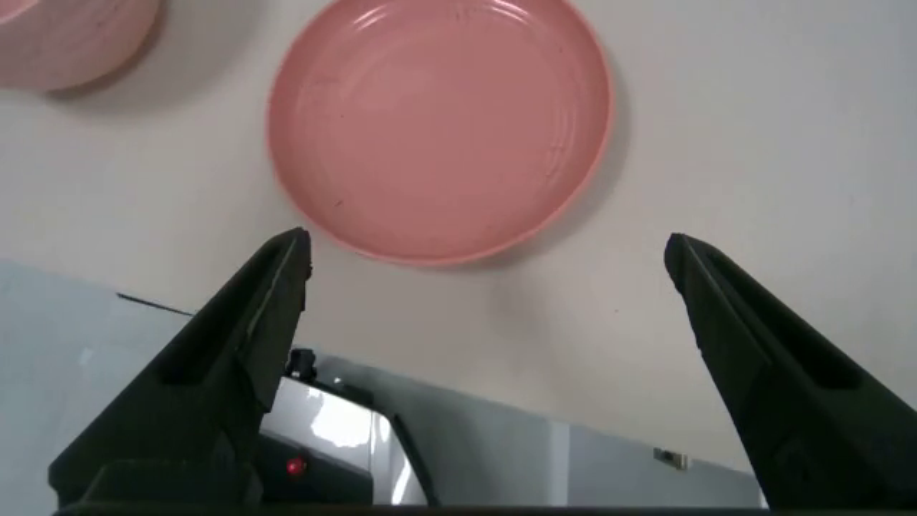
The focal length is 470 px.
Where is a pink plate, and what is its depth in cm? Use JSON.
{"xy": [440, 109], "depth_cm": 27.3}
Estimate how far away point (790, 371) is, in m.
0.077
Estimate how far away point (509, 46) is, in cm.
26.9
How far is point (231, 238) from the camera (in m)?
0.257
